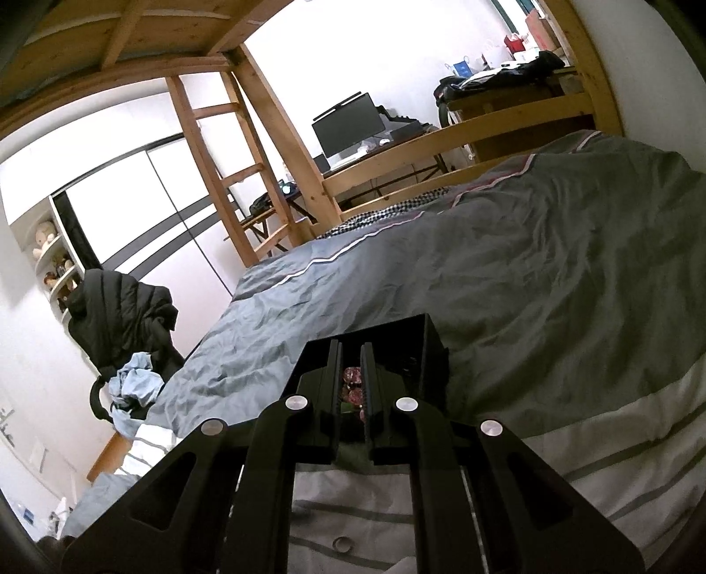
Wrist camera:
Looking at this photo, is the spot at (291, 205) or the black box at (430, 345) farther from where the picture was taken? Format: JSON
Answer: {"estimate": "spot at (291, 205)"}
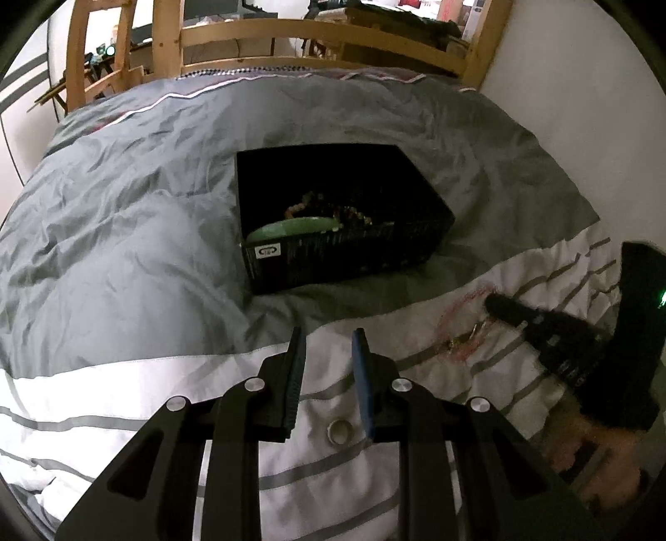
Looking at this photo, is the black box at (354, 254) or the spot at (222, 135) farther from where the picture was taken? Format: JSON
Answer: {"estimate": "spot at (222, 135)"}
